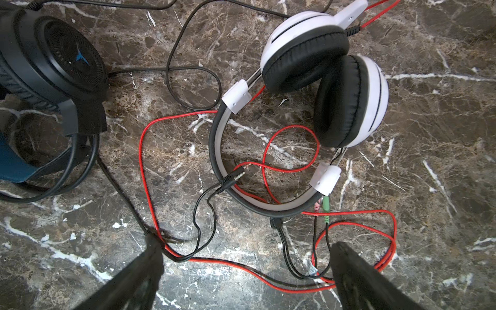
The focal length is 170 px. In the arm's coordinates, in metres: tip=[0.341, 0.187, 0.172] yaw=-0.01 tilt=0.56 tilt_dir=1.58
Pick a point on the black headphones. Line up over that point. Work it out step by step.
Black headphones: pixel (52, 66)
Spot straight below the gripper: (247, 205)
Error right in the picture ≈ -0.197 m
Error up in the picture ≈ 0.142 m
Picture right, in the arm's axes = (cos(yaw), sin(yaw)) = (cos(-0.01), sin(-0.01)) = (1.000, -0.010)
Picture up, in the arm's axes = (-sin(yaw), cos(yaw)) = (0.010, 1.000)
Move = error right × picture right + error up × picture up = -0.197 × (1.000, -0.010) + 0.142 × (0.010, 1.000) = (-0.196, 0.144) m
New position = tip + move = (0.341, 0.187) + (-0.196, 0.144) = (0.145, 0.331) m
Length of the move = √((-0.196)² + 0.144²) = 0.243 m
Lined up to begin with (within 0.02 m)? 0.243 ≥ 0.02, so no
